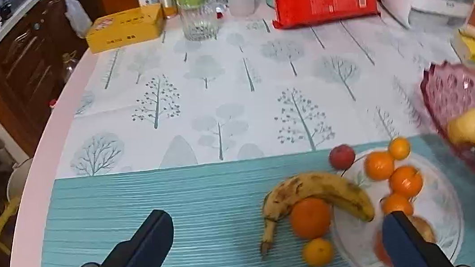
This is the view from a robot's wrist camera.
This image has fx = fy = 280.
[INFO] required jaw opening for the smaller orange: 0.034 metres.
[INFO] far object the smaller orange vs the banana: The banana.
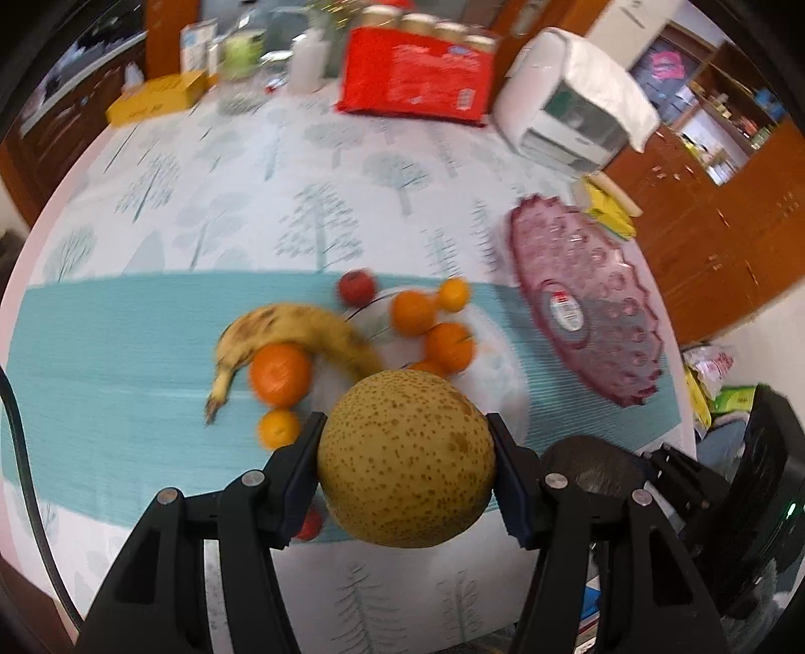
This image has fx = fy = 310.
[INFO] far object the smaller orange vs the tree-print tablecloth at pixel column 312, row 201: The tree-print tablecloth.
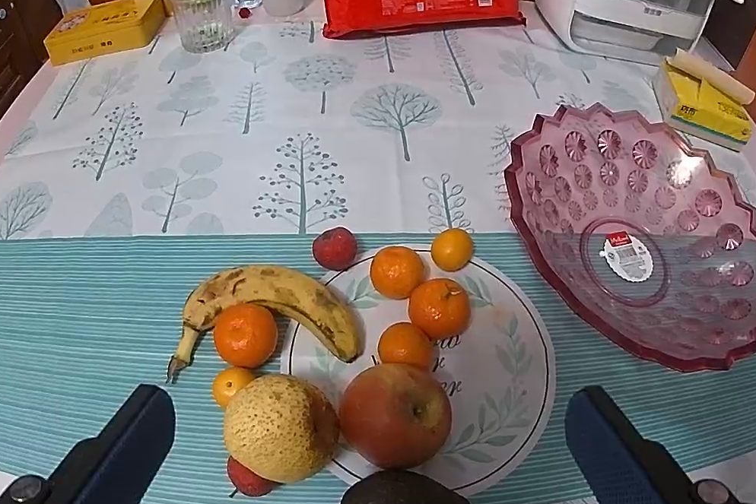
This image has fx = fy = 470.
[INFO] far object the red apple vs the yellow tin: The yellow tin.
